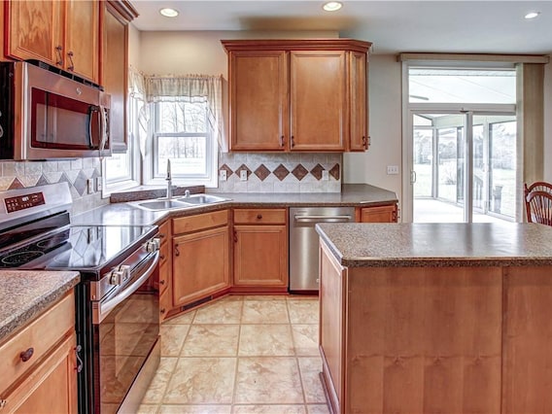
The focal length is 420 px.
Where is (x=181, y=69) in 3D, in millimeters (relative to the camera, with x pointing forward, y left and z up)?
(4151, 949, 1375)

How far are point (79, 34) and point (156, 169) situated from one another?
2275mm

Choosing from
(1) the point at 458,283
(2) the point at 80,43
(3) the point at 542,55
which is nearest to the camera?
(1) the point at 458,283

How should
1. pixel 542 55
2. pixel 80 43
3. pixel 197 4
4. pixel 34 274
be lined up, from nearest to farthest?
1. pixel 34 274
2. pixel 80 43
3. pixel 197 4
4. pixel 542 55

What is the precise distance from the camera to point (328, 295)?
6.75 ft

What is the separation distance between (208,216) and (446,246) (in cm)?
203

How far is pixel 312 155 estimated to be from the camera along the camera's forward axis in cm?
430

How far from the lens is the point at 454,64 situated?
203 inches

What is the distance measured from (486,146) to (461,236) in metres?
3.96

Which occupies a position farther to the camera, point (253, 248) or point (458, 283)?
point (253, 248)

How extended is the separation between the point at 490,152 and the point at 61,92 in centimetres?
519

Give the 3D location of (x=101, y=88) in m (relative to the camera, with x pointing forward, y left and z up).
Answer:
(2.31, 0.98, 0.66)

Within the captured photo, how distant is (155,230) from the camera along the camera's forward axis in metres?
2.32

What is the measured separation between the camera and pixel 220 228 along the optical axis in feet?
11.5

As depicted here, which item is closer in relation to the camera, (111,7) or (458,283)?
(458,283)

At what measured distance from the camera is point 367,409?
1.69 metres

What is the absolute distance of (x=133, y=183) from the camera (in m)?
4.00

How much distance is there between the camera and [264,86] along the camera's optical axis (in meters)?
3.88

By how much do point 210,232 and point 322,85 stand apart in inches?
67.9

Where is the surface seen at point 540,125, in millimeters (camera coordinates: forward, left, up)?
(5335, -3304, 1014)

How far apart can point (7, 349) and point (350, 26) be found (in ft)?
13.0

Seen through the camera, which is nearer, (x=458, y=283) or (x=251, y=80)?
(x=458, y=283)

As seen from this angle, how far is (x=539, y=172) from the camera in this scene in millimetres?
5366
